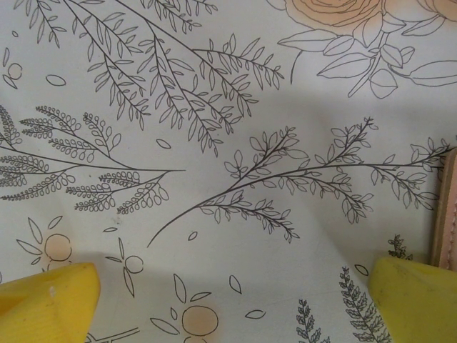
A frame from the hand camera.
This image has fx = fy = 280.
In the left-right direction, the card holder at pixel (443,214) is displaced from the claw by 0.067 metres right.
